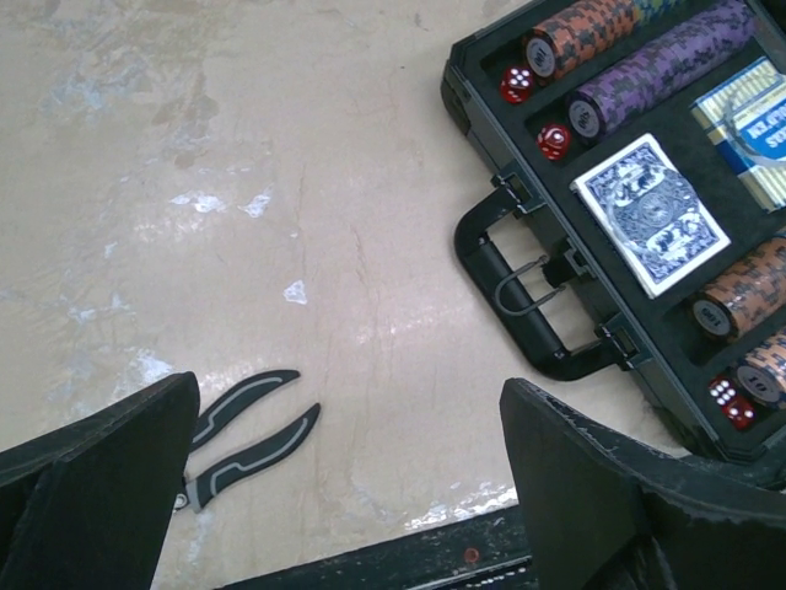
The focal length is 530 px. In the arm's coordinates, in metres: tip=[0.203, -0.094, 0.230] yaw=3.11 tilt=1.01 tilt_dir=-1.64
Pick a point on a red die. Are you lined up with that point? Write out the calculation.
Red die: at (554, 135)
Where the gripper would land if lowered straight down: (342, 385)
Error right in the picture ~ 0.140 m
Error up in the picture ~ 0.167 m
Picture right, in the arm's axes = (cos(yaw), sin(yaw)) = (cos(3.11), sin(3.11)) = (-1.000, 0.032)
Picture up, in the arm's axes = (-sin(yaw), cos(yaw)) = (-0.032, -1.000)
Move = error right * picture right + error up * picture up = 0.140 * (-1.000, 0.032) + 0.167 * (-0.032, -1.000) = (-0.145, -0.163) m
New position = tip + move = (0.203, -0.094) + (-0.145, -0.163) = (0.058, -0.257) m
Length of the move = sqrt((-0.145)**2 + (-0.163)**2) = 0.218 m
Lined up (within 0.02 m)? 0.218 >= 0.02, so no
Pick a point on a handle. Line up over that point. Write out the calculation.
Handle: at (565, 365)
Where the gripper would land if lowered straight down: (342, 385)
Error right in the picture ~ 0.152 m
Error up in the picture ~ 0.014 m
Picture right, in the arm's axes = (cos(yaw), sin(yaw)) = (cos(3.11), sin(3.11)) = (-1.000, 0.032)
Picture up, in the arm's axes = (-sin(yaw), cos(yaw)) = (-0.032, -1.000)
Move = error right * picture right + error up * picture up = 0.152 * (-1.000, 0.032) + 0.014 * (-0.032, -1.000) = (-0.152, -0.009) m
New position = tip + move = (0.203, -0.094) + (-0.152, -0.009) = (0.051, -0.103) m
Length of the move = sqrt((-0.152)**2 + (-0.009)**2) = 0.152 m
Lined up before moving (within 0.02 m)? 0.152 >= 0.02, so no
